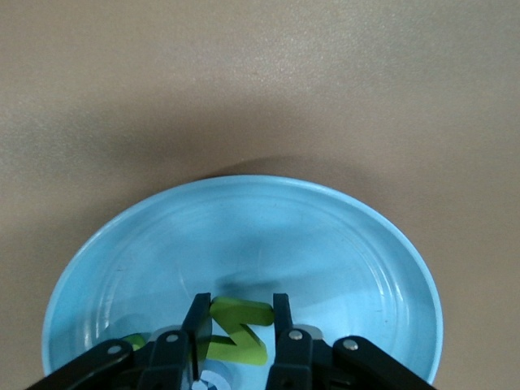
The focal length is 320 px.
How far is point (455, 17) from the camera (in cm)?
13.9
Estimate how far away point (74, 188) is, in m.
0.154
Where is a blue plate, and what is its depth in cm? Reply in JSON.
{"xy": [248, 237], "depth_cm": 15.9}
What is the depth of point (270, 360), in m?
0.181
